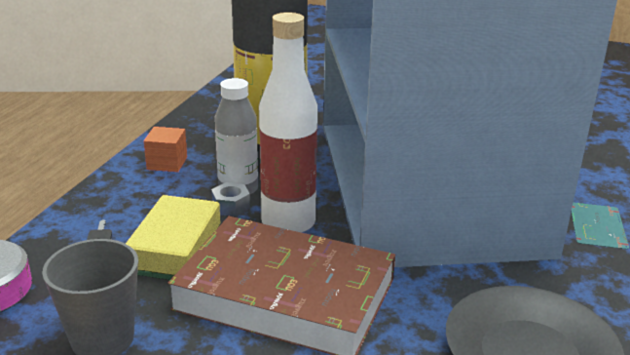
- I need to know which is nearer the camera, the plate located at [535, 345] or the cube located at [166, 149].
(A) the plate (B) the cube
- A
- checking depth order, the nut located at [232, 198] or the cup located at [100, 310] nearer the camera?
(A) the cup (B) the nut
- A
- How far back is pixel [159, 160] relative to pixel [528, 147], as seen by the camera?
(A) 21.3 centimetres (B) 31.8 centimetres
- A
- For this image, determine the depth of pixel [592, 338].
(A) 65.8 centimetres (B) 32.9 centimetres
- A
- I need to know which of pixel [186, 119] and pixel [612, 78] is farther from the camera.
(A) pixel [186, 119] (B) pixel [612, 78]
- B
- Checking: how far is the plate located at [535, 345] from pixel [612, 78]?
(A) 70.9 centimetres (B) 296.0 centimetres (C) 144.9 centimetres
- A
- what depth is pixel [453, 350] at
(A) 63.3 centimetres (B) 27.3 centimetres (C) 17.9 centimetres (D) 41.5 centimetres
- A
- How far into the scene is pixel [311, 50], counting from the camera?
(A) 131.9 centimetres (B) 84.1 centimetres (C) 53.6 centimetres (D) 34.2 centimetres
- A
